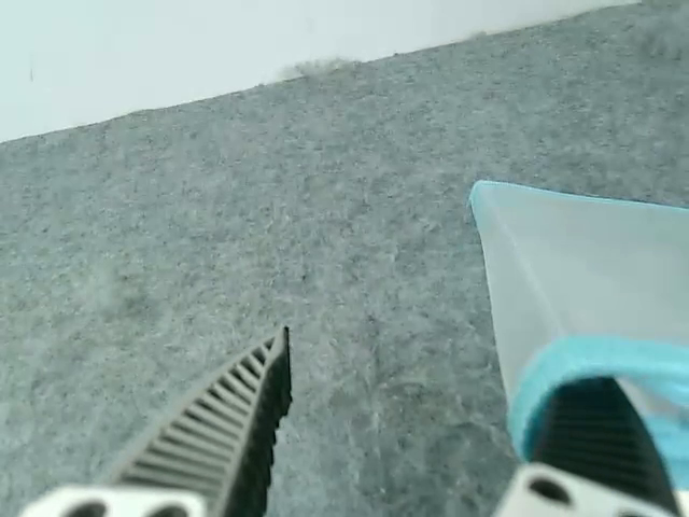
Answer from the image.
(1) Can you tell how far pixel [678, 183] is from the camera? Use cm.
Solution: Depth: 27.7 centimeters.
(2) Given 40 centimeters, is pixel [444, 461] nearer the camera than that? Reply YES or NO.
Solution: YES
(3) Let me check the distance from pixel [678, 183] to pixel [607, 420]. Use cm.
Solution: Close to 25.1 centimeters.
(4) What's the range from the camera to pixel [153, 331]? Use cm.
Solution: That's 26.7 centimeters.
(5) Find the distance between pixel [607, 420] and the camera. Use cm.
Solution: Approximately 8.5 centimeters.
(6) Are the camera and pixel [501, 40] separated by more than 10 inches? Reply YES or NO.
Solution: YES
